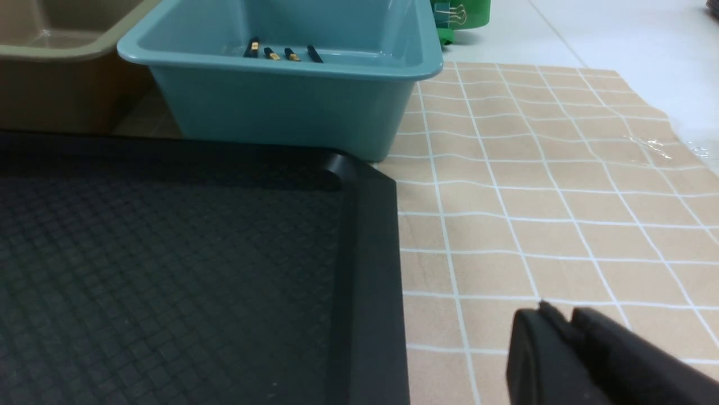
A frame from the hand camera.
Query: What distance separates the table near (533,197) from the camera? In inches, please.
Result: 16 inches or so.
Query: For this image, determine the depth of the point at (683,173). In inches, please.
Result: I'd say 18 inches.
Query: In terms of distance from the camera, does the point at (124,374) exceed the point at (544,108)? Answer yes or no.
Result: no
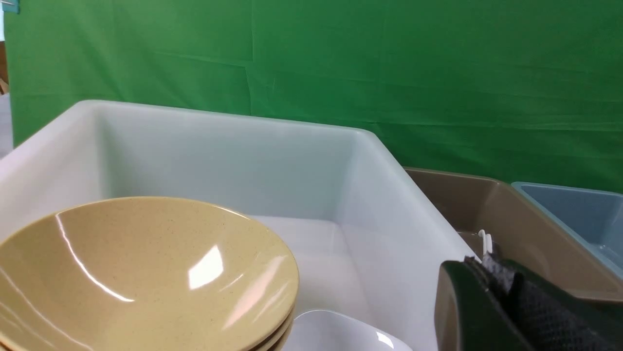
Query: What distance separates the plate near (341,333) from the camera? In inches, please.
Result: 16 inches or so.
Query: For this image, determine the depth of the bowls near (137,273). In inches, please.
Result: I'd say 16 inches.
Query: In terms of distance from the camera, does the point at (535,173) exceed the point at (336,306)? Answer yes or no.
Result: yes
